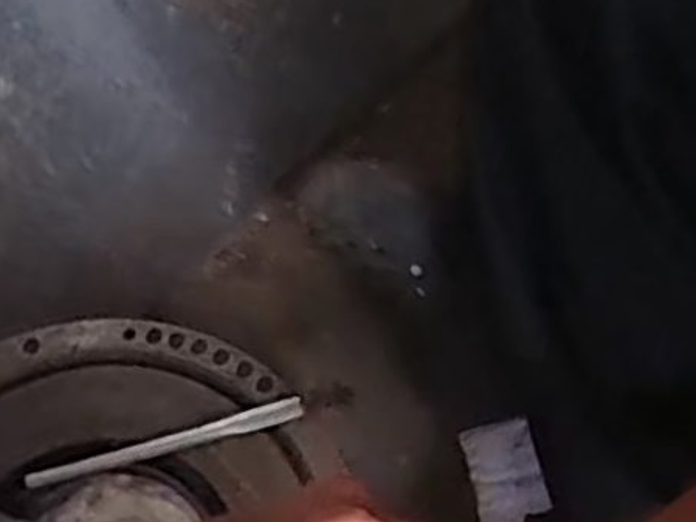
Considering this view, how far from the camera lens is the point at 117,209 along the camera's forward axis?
65.8cm

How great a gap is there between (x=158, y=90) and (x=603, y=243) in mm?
368

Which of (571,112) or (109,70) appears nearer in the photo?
(571,112)

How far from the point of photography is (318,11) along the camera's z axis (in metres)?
0.668

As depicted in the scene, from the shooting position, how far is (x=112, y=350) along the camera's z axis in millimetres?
565

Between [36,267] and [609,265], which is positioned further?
[36,267]

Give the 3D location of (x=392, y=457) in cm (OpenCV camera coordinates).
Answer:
(2.7, 11.4, 60.1)

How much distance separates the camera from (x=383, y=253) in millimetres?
527

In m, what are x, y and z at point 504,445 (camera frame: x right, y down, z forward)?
(0.080, 0.094, 0.519)

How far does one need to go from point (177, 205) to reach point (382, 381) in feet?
0.567

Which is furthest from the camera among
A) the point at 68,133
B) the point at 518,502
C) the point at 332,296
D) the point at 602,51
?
the point at 68,133

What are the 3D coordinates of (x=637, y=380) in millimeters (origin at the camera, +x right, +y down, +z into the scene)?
(118, 49, 407)

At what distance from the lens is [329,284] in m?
0.617

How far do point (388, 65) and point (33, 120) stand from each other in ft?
0.747

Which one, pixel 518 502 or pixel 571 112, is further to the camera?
pixel 518 502

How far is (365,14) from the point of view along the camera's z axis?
2.194ft

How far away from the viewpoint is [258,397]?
549 millimetres

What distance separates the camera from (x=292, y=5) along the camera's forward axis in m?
0.673

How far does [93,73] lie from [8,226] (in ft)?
0.366

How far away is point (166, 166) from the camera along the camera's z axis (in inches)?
25.98

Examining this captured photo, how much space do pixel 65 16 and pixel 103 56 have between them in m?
0.041

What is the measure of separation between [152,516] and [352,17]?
32.3 cm

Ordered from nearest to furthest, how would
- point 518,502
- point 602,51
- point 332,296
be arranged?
point 602,51
point 518,502
point 332,296
